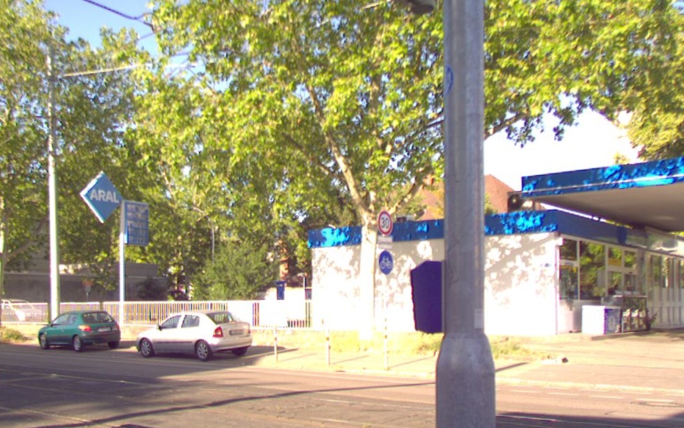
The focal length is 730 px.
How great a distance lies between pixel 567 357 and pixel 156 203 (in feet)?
134

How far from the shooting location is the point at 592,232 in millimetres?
26080

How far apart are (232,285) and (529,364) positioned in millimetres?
17220

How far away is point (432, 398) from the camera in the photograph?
11.1m

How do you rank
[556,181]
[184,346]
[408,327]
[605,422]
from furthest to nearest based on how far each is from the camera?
[408,327], [556,181], [184,346], [605,422]

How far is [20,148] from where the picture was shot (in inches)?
1429

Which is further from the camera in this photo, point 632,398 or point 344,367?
point 344,367

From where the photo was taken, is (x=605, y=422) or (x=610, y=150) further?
(x=610, y=150)

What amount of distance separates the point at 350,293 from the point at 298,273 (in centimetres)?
4457

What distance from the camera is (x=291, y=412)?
358 inches

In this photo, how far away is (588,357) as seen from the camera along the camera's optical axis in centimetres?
1875

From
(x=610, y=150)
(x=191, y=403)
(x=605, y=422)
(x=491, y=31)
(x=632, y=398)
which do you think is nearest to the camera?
(x=491, y=31)

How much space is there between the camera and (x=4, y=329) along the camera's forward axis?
3065 cm

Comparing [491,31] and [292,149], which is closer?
[491,31]

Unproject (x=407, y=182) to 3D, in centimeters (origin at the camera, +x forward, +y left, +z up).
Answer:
(2089, -177, 83)

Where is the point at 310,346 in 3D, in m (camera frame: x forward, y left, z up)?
(22.22, 0.99, -3.95)

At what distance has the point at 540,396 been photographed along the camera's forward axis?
12.3 m

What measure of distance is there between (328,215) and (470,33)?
62.6m

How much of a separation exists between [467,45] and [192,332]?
19955 millimetres

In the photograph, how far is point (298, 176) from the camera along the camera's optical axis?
25.2 m

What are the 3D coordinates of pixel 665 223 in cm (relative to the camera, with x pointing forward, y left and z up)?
(3291, -1365, -52)

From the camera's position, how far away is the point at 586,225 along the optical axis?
2559 centimetres

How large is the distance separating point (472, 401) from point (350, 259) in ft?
57.4
